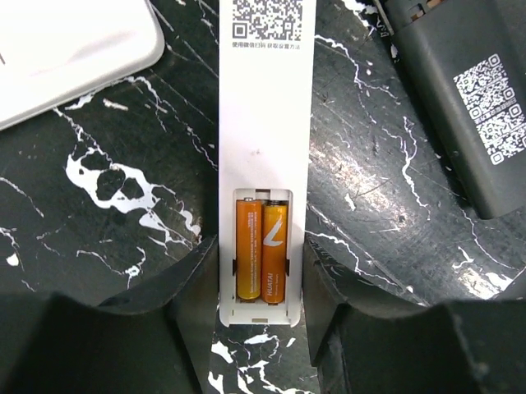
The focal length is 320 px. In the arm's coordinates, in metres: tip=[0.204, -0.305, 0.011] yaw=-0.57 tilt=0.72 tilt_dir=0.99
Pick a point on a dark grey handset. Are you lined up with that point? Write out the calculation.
Dark grey handset: pixel (468, 107)
Where the gripper would land, going straight down: (260, 241)
Offset right in the picture ≈ 0.083 m
Offset up in the picture ≈ 0.061 m
Picture right, in the arm's axes = (cos(yaw), sin(yaw)) = (cos(-0.57), sin(-0.57)) = (0.842, -0.540)
Picture up, in the arm's axes = (-sin(yaw), cos(yaw)) = (0.540, 0.842)
Move = offset right × picture right + offset up × picture up = 0.083 × (0.842, -0.540) + 0.061 × (0.540, 0.842) = (0.103, 0.007) m
Target = tip + move = (0.204, -0.305) + (0.103, 0.007) = (0.307, -0.298) m
Length of the move = √(0.103² + 0.007²) = 0.103 m
Lined up (within 0.02 m)? 0.103 ≥ 0.02, so no
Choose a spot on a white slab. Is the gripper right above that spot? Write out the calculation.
White slab: pixel (66, 41)
Where the gripper would land, going straight down: (260, 241)
Offset right in the picture ≈ -0.073 m
Offset up in the picture ≈ 0.080 m
Picture right, in the arm's axes = (cos(yaw), sin(yaw)) = (cos(-0.57), sin(-0.57)) = (0.842, -0.540)
Picture up, in the arm's axes = (-sin(yaw), cos(yaw)) = (0.540, 0.842)
Move = offset right × picture right + offset up × picture up = -0.073 × (0.842, -0.540) + 0.080 × (0.540, 0.842) = (-0.018, 0.107) m
Target = tip + move = (0.204, -0.305) + (-0.018, 0.107) = (0.186, -0.198) m
Length of the move = √((-0.018)² + 0.107²) = 0.109 m
Lined up (within 0.02 m)? 0.109 ≥ 0.02, so no
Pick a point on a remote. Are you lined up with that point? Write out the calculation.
Remote: pixel (265, 98)
Where the gripper would land, going straight down: (260, 241)
Offset right in the picture ≈ 0.001 m
Offset up in the picture ≈ 0.061 m
Picture right, in the arm's axes = (cos(yaw), sin(yaw)) = (cos(-0.57), sin(-0.57)) = (0.842, -0.540)
Picture up, in the arm's axes = (-sin(yaw), cos(yaw)) = (0.540, 0.842)
Move = offset right × picture right + offset up × picture up = 0.001 × (0.842, -0.540) + 0.061 × (0.540, 0.842) = (0.034, 0.051) m
Target = tip + move = (0.204, -0.305) + (0.034, 0.051) = (0.238, -0.254) m
Length of the move = √(0.034² + 0.051²) = 0.061 m
Lined up (within 0.02 m)? 0.061 ≥ 0.02, so no
